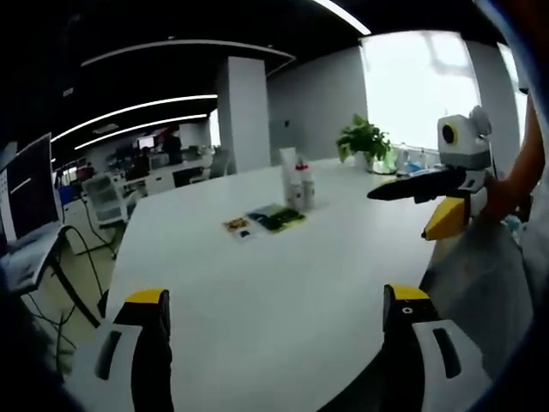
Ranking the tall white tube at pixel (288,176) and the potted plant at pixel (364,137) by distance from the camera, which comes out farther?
potted plant
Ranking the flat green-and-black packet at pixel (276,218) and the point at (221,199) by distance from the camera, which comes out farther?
point at (221,199)
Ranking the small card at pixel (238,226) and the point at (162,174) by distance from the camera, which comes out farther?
point at (162,174)
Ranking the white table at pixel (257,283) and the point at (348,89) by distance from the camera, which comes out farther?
point at (348,89)
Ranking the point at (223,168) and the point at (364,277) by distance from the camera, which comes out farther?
point at (223,168)
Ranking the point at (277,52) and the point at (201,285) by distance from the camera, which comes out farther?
point at (277,52)
